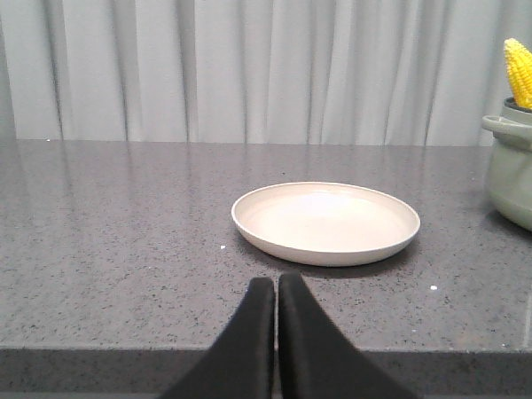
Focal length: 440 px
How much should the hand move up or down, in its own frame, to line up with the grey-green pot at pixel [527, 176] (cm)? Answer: You'd move 7.9 centimeters down.
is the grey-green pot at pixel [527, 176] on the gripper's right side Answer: yes
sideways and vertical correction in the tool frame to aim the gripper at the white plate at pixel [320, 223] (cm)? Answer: Shift 5.9 centimeters to the right and 14.2 centimeters down.
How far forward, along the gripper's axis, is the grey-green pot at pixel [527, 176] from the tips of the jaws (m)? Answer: The grey-green pot at pixel [527, 176]: 0.323 meters.
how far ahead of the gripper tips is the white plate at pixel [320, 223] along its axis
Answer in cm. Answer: Around 34.5 centimeters forward.
